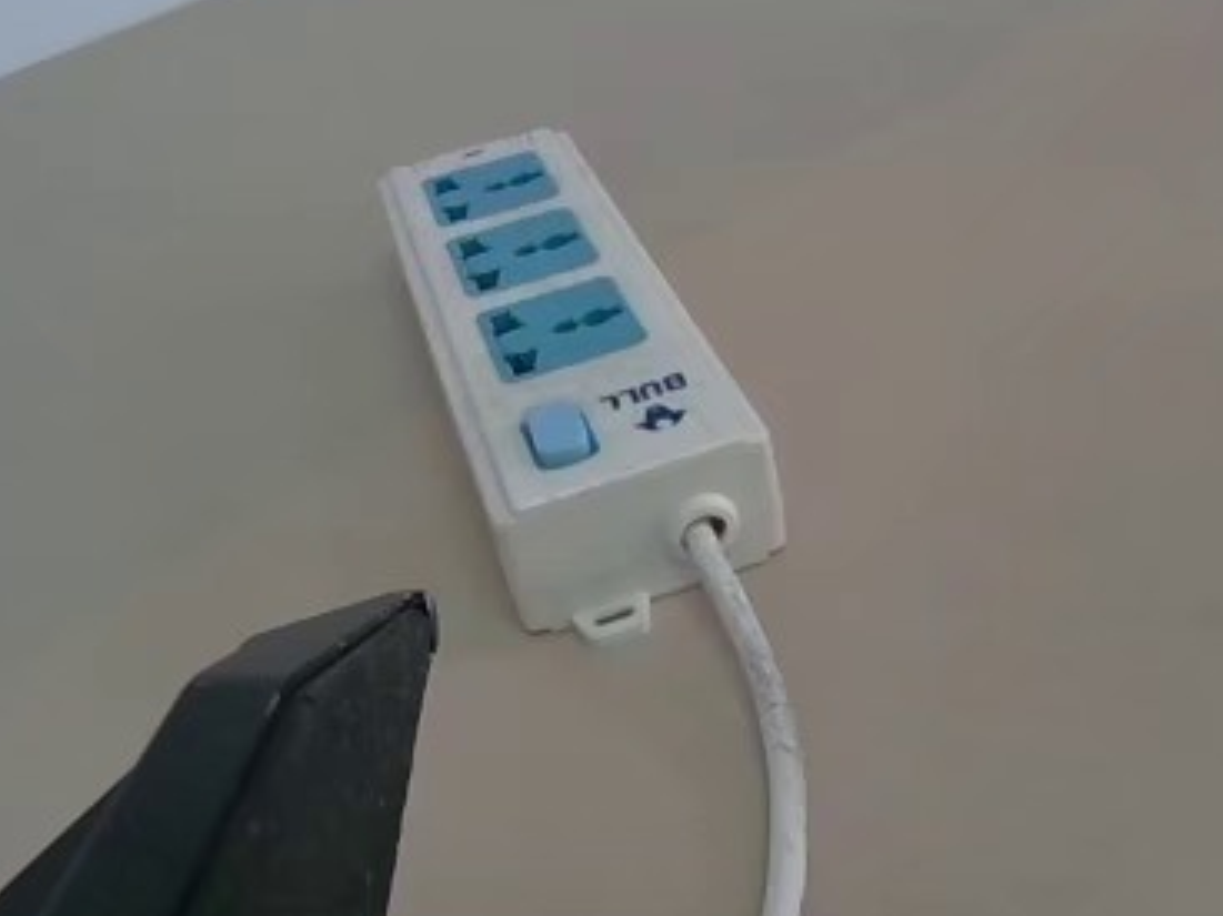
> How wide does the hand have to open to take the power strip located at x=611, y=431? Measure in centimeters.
5.4 centimeters
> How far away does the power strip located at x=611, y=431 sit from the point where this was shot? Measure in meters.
Looks like 0.256 meters.
